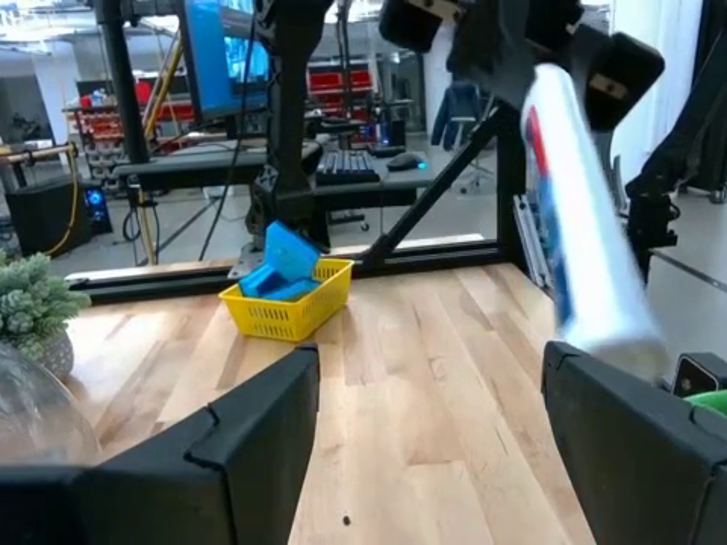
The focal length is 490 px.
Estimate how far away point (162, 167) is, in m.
1.227
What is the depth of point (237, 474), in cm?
6.2
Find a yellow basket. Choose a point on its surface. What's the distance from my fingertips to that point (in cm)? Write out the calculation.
Where the fingertips would meet: pixel (434, 362), depth ≈ 11.0 cm
Yellow basket: pixel (282, 320), depth ≈ 57.1 cm
Forward = object depth − fingertip depth = 57.1 − 11.0 = 46.1 cm
Right of the fingertips ≈ -13.4 cm
Down from the fingertips ≈ 3.2 cm
Distance = √(forward² + right² + down²) = √(46.1² + (-13.4)² + 3.2²) = 48.1 cm
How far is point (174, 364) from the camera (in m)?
0.559
